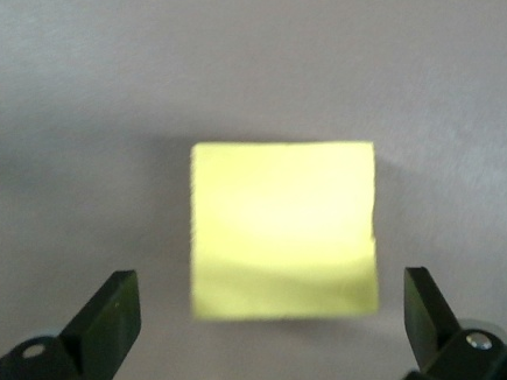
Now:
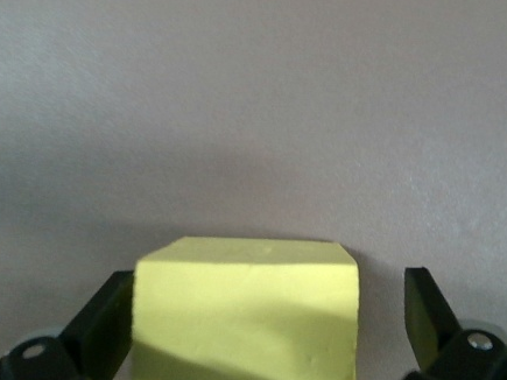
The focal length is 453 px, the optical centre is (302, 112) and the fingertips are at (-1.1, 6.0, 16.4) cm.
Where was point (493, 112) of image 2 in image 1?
[484, 31]
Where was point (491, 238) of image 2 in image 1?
[482, 138]
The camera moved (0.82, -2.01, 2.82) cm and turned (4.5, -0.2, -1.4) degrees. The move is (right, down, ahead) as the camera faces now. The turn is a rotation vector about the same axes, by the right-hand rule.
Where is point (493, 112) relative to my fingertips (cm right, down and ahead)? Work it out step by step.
Match in image 1: (484, 31)
Lens distortion: small
Without the rotation = (484, 31) rotated by (-4.5, 0.2, 1.4) degrees = (485, 72)
Shift in y = 72 - 112 = -40 px
Pixels from centre = 72 - 112 = -40 px
Depth = (focal length * move down - pixels from centre * move ahead) / shift = (453 * (-2.01) - (-40) * 2.82) / (-40) = (-910.53 - (-112.8)) / (-40) = -797.73 / (-40) = 19.9 cm
Right of the camera = (x - centre x) * depth / focal length = (493 - 302) * 19.9 / 453 = 8.4 cm
Down from the camera = (y - centre y) * depth / focal length = (112 - 112) * 19.9 / 453 = 0.0 cm
Offset = (right, down, depth) - fingertips = (8.4, 0.0, 19.9) - (-1.1, 6.0, 16.4) = (9.5, -6.0, 3.5) cm
Between the fingers? no
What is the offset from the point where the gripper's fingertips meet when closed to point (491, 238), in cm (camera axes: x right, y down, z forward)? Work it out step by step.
Match in image 1: (482, 138)
Lens distortion: small
Without the rotation = (482, 138) rotated by (-4.5, 0.2, 1.4) degrees = (484, 178)
Shift in y = 178 - 238 = -60 px
Pixels from centre = 178 - 112 = 66 px
Depth = (focal length * move down - pixels from centre * move ahead) / shift = (453 * (-2.01) - 66 * 2.82) / (-60) = (-910.53 - 186.12) / (-60) = -1096.65 / (-60) = 18.3 cm
Right of the camera = (x - centre x) * depth / focal length = (491 - 302) * 18.3 / 453 = 7.6 cm
Down from the camera = (y - centre y) * depth / focal length = (238 - 112) * 18.3 / 453 = 5.1 cm
Offset = (right, down, depth) - fingertips = (7.6, 5.1, 18.3) - (-1.1, 6.0, 16.4) = (8.7, -0.9, 1.9) cm
Between the fingers? no
